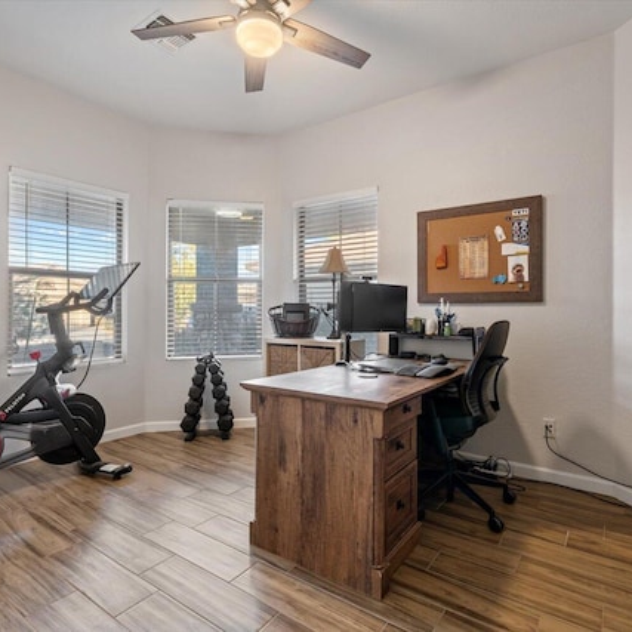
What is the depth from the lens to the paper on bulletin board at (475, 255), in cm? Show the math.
Edge pixels: (473, 236), (473, 279)
Real span across the line of sight ≈ 32.2 cm
Apparent span = 279 - 236 = 43 px
Focal length ≈ 420 px
Depth = focal length * real span / apparent span = 420 * 32.2 / 43 = 314.5 cm
